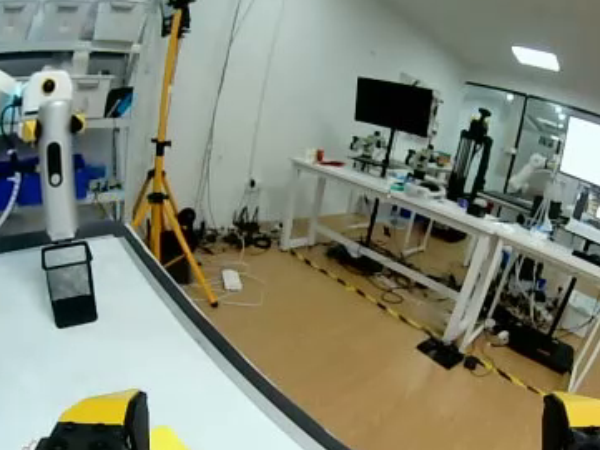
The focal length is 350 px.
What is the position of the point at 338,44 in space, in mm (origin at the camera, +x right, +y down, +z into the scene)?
(339, -1863, 3246)

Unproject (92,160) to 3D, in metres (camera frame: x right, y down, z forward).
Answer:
(-1.383, -0.440, 2.002)

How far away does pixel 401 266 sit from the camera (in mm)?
2464

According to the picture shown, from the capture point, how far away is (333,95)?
3.414 metres

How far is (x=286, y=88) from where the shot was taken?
3024 millimetres

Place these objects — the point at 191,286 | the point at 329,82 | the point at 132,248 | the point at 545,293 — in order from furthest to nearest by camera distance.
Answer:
the point at 329,82 → the point at 545,293 → the point at 191,286 → the point at 132,248

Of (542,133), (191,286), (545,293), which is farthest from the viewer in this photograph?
(542,133)

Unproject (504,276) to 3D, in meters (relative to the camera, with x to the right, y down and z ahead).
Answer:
(1.362, 0.335, 2.045)

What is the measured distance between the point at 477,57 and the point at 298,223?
390.6 cm

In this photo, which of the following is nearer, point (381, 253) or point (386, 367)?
point (386, 367)

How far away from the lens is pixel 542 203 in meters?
2.226

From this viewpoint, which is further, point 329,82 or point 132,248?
point 329,82

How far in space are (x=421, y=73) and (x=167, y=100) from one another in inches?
147.99

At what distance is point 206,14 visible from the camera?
90.34 inches

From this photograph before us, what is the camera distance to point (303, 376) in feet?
4.853

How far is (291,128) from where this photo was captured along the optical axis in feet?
10.505

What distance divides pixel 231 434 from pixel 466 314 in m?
1.823

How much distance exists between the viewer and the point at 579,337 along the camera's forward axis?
1.942m

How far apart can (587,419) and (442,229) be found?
430.0 centimetres

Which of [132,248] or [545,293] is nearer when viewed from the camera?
[132,248]

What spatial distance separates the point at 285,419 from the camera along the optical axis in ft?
1.122

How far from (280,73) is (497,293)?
99.01 inches

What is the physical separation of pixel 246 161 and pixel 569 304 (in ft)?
9.491
